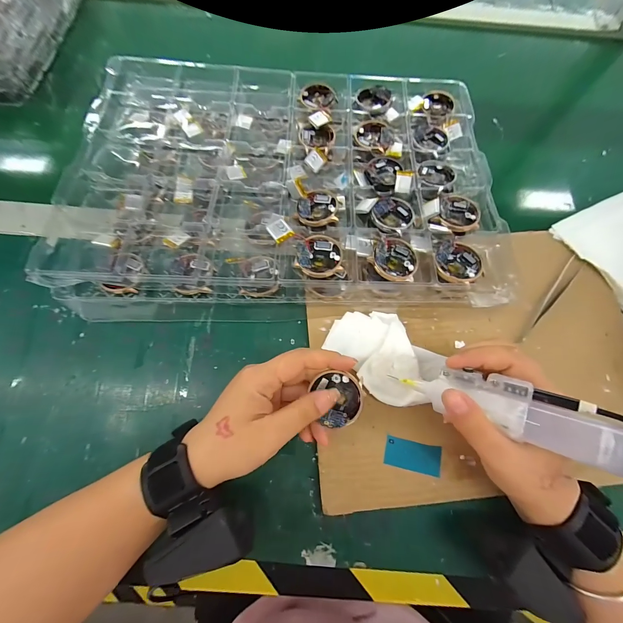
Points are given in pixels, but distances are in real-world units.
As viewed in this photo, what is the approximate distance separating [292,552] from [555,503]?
0.20 metres

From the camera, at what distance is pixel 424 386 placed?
0.22m

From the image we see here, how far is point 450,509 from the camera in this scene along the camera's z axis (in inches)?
9.42

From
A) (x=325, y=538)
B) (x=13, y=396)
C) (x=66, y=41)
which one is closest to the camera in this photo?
(x=325, y=538)

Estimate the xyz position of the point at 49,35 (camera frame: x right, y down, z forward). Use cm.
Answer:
(-37.5, -39.6, 39.3)

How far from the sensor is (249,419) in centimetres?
18.8

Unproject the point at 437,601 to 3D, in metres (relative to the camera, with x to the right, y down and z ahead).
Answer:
(0.100, 0.231, 0.218)

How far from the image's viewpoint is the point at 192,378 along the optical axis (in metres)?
0.26

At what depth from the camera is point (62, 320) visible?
276 millimetres

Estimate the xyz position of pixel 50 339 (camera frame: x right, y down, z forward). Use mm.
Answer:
(-258, 27, 271)

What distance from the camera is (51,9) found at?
38.9cm

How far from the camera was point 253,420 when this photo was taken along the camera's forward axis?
18.8 centimetres

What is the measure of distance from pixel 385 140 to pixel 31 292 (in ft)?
1.38

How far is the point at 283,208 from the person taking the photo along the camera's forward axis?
0.996 ft

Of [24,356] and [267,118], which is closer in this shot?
[24,356]

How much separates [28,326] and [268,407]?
0.885 ft

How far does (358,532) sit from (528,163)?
85.7 cm

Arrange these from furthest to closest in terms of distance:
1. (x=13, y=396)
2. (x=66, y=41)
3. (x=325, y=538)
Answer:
(x=66, y=41) → (x=13, y=396) → (x=325, y=538)

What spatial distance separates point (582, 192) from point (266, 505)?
0.93 m

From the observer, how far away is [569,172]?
647 millimetres

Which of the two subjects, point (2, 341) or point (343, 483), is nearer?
point (343, 483)

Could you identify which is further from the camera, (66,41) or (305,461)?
(66,41)

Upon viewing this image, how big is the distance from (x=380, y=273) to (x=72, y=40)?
2.055ft
